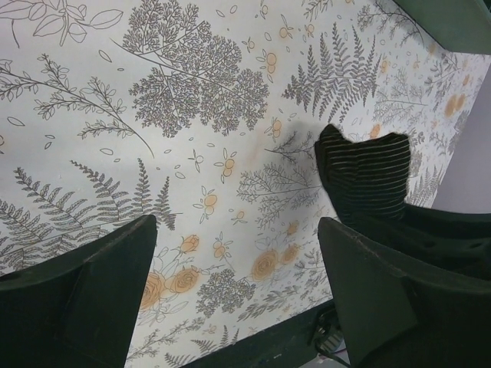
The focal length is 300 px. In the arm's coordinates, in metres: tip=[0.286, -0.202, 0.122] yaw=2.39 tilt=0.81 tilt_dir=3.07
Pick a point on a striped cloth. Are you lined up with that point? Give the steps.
Striped cloth: pixel (364, 175)
Going straight down, the gripper lands at: (150, 168)
Gap right in the picture: about 0.149 m
Gap up in the picture: about -0.016 m
Picture right, in the arm's axes = (cos(yaw), sin(yaw)) = (cos(2.39), sin(2.39)) = (-0.731, 0.683)
Picture up, in the arm's axes = (-sin(yaw), cos(yaw)) = (-0.683, -0.731)
Move = gap right * picture right + gap up * picture up = 0.149 * (-0.731, 0.683) + (-0.016) * (-0.683, -0.731) = (-0.098, 0.113) m
New position = tip + move = (0.286, -0.202) + (-0.098, 0.113) = (0.188, -0.089) m
Length of the move = sqrt((-0.098)^2 + 0.113^2) = 0.150 m
Lined up (within 0.02 m)? 0.150 >= 0.02, so no
